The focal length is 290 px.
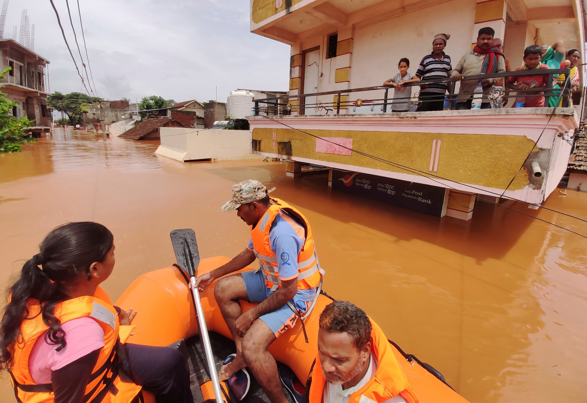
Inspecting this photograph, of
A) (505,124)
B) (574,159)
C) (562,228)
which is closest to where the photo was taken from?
(505,124)

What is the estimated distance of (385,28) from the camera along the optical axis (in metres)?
7.71

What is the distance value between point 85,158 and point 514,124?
56.0 ft

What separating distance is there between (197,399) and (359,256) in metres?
3.33

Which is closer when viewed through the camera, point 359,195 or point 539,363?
point 539,363

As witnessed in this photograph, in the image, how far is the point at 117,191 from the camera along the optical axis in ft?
27.1

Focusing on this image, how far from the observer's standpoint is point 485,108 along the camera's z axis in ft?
14.5

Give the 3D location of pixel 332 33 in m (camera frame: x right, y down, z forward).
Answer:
(1.23, -5.40, 9.13)

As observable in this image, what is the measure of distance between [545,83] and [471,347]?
12.5 feet

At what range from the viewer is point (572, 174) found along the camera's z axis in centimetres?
1107

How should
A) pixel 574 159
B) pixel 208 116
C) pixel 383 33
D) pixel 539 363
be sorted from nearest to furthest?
pixel 539 363
pixel 383 33
pixel 574 159
pixel 208 116

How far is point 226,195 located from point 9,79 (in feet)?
90.1

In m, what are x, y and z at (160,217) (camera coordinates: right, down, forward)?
(-2.93, 0.36, 6.31)

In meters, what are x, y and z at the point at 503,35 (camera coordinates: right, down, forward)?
(4.31, -3.41, 5.85)

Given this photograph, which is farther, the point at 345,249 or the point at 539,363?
the point at 345,249

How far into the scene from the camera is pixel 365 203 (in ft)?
25.4

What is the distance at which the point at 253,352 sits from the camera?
1924 mm

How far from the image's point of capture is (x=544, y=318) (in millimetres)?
3428

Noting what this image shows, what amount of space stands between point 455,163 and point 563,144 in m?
2.68

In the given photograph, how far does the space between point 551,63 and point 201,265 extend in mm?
6923

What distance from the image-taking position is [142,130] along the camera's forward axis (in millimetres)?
28312

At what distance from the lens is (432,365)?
2.76m

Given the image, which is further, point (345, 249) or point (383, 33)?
point (383, 33)
